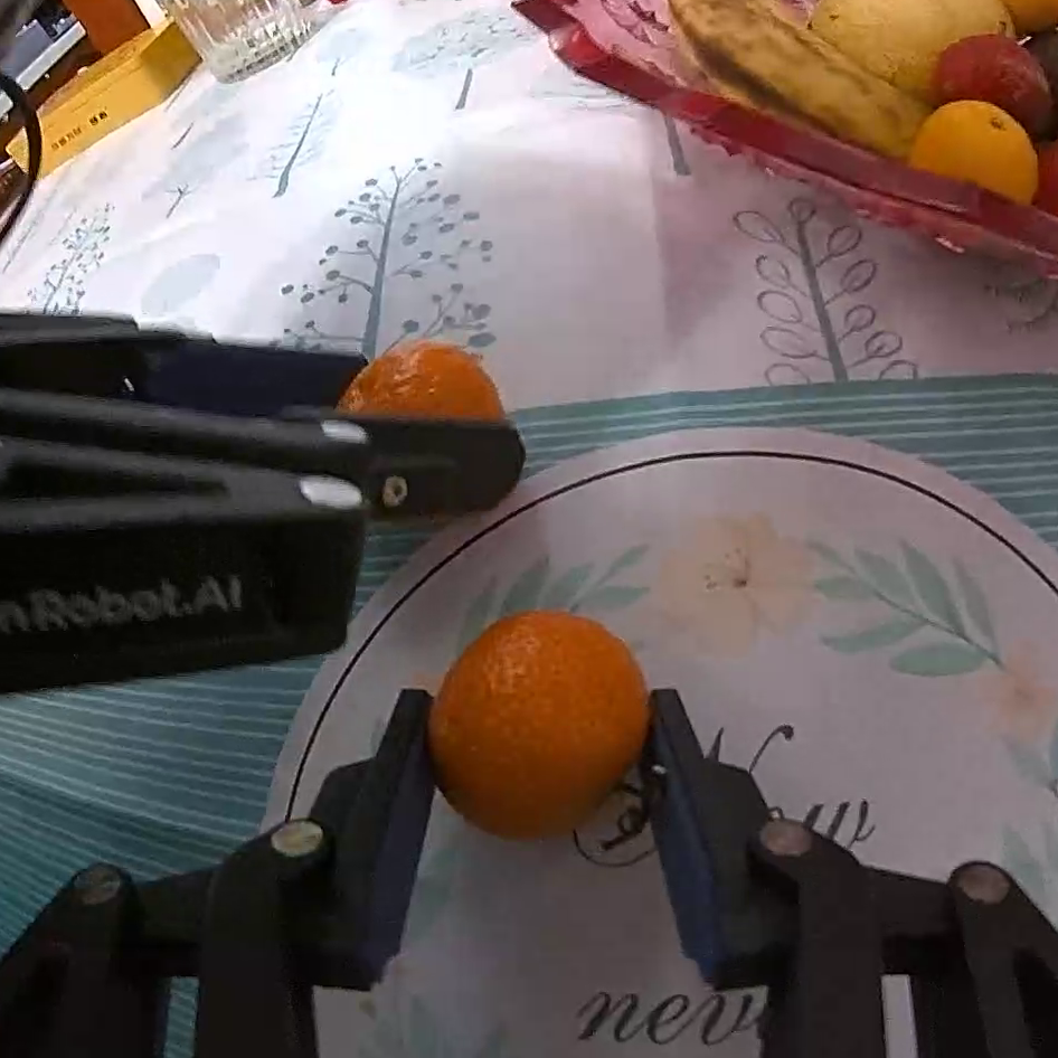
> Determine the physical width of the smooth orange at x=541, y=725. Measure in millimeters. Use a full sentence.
A gripper closing on the smooth orange at x=541, y=725 needs an opening of about 33 mm.
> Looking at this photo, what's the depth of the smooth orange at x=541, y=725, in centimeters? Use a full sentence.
The estimated depth of the smooth orange at x=541, y=725 from the camera is 9.7 cm.
